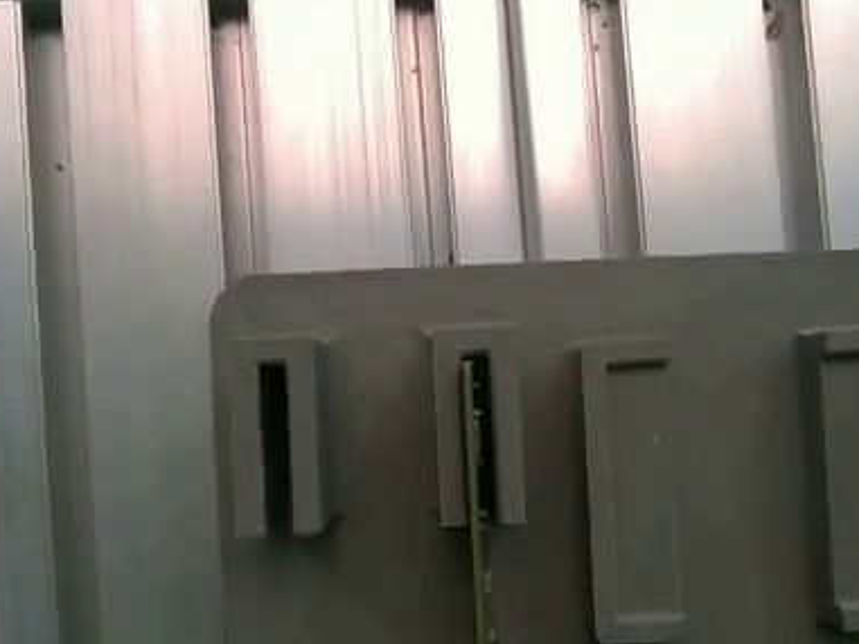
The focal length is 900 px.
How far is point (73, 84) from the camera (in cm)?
19.0
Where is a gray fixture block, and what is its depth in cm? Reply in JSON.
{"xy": [857, 370], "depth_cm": 17.3}
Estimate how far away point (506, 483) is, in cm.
15.8
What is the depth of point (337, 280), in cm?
18.1
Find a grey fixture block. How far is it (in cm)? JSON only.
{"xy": [632, 498], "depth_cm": 17.2}
